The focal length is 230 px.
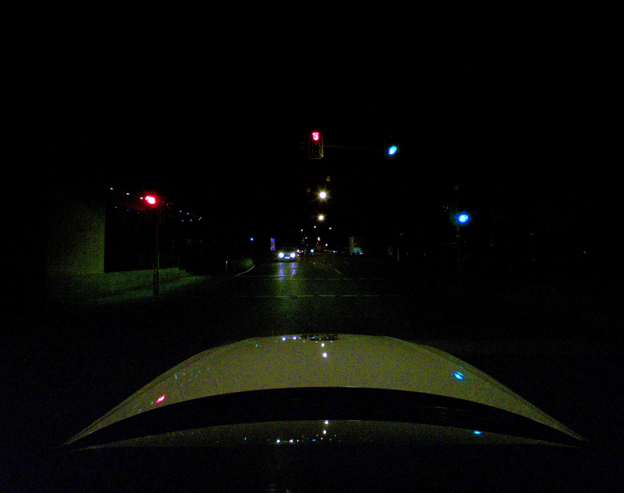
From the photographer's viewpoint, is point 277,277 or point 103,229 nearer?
point 103,229

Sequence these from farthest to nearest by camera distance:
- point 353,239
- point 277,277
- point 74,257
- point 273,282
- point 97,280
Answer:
point 353,239 > point 277,277 > point 273,282 > point 97,280 > point 74,257

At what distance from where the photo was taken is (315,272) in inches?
572

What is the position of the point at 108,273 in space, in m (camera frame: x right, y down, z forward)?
(-6.66, 0.90, 7.50)

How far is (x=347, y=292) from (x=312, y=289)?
1.39 meters

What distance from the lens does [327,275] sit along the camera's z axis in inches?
510

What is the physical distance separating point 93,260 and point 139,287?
1926 mm

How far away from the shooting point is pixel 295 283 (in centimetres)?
1002

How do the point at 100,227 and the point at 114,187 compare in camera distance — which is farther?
the point at 100,227

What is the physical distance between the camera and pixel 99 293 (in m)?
7.15

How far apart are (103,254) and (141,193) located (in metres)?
2.21

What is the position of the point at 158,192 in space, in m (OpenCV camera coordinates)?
(-6.25, -2.06, 9.24)

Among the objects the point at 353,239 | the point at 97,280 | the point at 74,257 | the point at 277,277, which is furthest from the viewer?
the point at 353,239

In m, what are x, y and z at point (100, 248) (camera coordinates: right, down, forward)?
(-6.69, 0.09, 7.21)

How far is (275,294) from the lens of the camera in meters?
7.68

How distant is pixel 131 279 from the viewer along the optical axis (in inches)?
330

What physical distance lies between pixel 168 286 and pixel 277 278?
4.70 m

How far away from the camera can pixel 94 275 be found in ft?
23.0

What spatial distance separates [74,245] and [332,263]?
17913 mm

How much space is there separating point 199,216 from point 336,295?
7.89m

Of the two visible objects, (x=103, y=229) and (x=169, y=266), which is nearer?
(x=103, y=229)

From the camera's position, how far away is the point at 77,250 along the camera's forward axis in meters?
6.55

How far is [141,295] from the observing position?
743 cm
